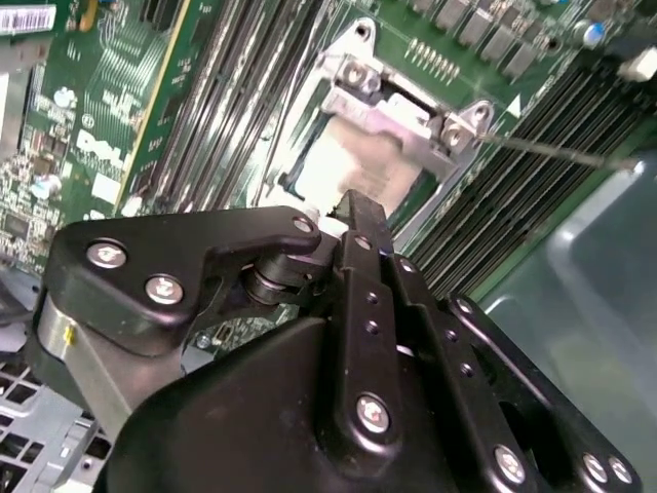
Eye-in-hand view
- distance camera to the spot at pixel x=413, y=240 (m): 0.191
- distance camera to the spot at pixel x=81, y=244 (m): 0.073
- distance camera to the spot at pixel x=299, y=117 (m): 0.165
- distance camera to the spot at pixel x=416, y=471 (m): 0.067
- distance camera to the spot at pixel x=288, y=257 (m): 0.111
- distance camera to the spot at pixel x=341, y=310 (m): 0.088
